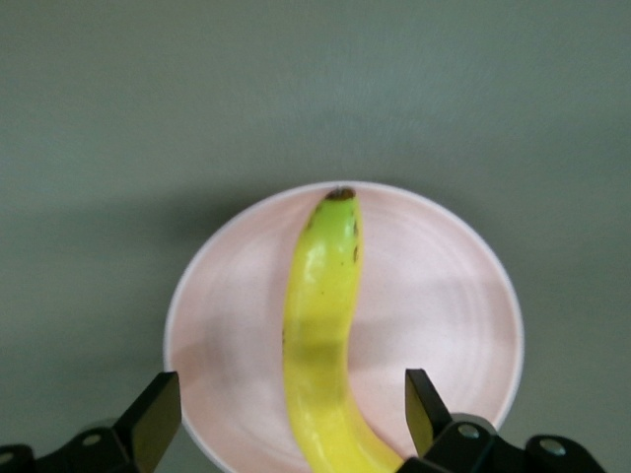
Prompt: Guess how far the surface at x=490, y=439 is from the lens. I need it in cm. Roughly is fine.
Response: 10 cm

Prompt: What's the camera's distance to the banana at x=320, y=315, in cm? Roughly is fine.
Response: 20 cm

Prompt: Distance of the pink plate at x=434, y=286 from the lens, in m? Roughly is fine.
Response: 0.22 m

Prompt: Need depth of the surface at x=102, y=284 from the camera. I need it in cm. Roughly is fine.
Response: 23 cm

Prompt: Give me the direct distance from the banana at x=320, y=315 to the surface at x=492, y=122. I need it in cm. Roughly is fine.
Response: 14 cm

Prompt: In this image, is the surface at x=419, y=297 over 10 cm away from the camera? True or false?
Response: true

